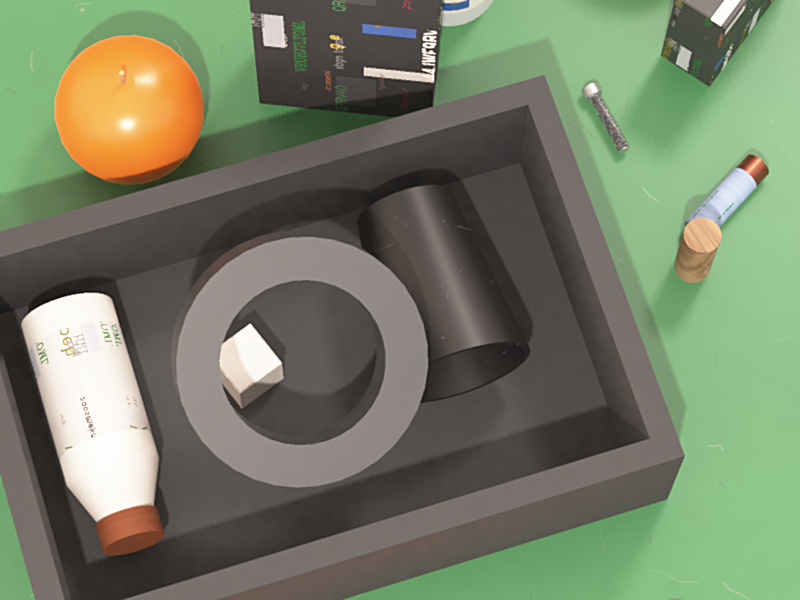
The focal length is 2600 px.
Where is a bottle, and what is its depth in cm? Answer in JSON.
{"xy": [97, 417], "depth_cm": 121.9}
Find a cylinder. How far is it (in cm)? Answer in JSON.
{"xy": [697, 250], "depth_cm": 125.7}
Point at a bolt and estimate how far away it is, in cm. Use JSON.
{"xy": [604, 115], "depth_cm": 131.9}
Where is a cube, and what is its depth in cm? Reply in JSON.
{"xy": [248, 366], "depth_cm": 125.0}
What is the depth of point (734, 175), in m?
1.302
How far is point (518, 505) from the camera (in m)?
1.179
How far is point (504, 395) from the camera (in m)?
1.273
